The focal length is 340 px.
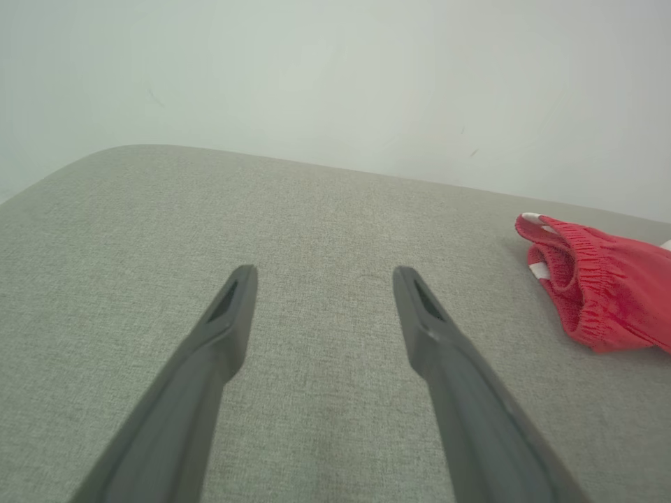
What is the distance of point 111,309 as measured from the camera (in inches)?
8.18

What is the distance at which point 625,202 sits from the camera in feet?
2.196

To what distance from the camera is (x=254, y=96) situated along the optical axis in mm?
564

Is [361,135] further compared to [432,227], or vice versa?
[361,135]

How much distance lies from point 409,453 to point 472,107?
1.836 ft

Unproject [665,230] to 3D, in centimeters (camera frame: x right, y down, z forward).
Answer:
(41.4, -2.7, 43.7)

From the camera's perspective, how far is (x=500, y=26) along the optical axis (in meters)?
0.507

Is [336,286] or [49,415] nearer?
[49,415]

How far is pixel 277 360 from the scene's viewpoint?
7.80 inches

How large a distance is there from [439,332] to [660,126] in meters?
0.769

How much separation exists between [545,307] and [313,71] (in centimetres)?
47.7

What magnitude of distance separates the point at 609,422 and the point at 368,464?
0.147m

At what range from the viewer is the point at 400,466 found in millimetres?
168

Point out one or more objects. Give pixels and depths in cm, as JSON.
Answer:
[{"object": "pale wall", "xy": [312, 84], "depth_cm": 55.4}]

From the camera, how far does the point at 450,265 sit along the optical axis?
284 mm

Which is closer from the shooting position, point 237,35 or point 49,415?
point 49,415

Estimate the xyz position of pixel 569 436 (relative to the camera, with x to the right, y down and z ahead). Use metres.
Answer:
(0.128, 0.101, 0.192)

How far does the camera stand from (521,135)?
60.1 centimetres
